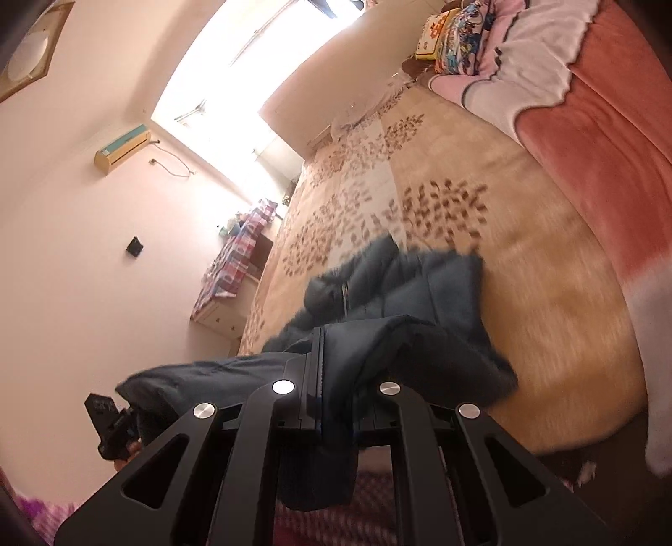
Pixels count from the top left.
Taking depth into account, the surface at (x=513, y=275) and the surface at (x=278, y=152) are 3.65 meters apart.
The camera is separated from the surface at (x=179, y=89) by 2.10 meters.
Looking at the surface at (x=278, y=152) and the surface at (x=132, y=345), what sits nearer the lens is the surface at (x=132, y=345).
From the camera's viewpoint, the closer of the surface at (x=210, y=340) and the surface at (x=513, y=275) is the surface at (x=513, y=275).
